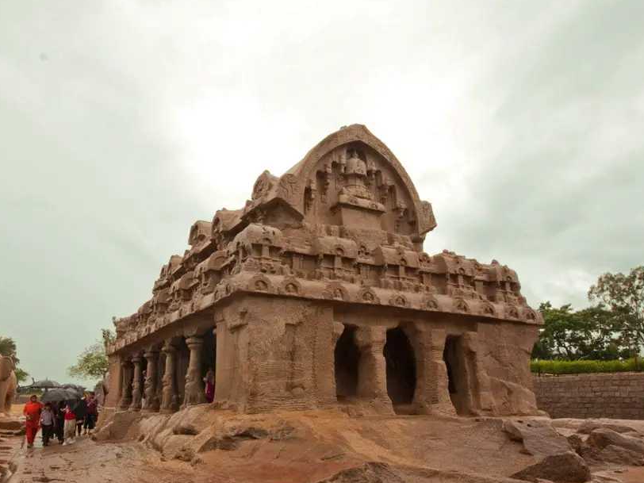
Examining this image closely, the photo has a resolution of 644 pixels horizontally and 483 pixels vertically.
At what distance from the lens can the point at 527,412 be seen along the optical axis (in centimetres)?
1267

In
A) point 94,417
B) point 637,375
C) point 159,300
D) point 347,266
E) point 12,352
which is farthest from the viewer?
point 12,352

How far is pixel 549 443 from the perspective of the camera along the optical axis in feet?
27.3

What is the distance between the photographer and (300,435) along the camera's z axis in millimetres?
8183

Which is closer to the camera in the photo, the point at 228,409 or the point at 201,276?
the point at 228,409

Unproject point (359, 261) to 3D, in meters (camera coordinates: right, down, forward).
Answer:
(0.74, 0.41, 11.77)

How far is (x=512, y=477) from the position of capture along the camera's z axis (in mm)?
7500

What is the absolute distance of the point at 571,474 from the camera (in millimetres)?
7387

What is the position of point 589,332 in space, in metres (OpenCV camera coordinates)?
(21.23, 7.34, 48.30)

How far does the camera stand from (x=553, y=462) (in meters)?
7.48

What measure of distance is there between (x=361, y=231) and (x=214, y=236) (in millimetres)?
3367

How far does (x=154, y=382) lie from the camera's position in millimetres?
15465

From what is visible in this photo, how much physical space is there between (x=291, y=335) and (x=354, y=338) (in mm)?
1914

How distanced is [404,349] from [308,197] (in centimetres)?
445

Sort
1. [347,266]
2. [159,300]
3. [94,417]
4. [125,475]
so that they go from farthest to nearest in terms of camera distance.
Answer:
1. [94,417]
2. [159,300]
3. [347,266]
4. [125,475]

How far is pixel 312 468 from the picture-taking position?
6824 mm

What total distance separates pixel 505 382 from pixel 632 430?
306 cm

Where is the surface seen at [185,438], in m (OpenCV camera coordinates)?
(-2.12, 3.05, 8.72)

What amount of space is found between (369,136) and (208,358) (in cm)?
703

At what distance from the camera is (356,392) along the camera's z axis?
1226 cm

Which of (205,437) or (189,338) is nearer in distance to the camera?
(205,437)

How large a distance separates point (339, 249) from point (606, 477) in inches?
223

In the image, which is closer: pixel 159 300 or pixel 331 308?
pixel 331 308
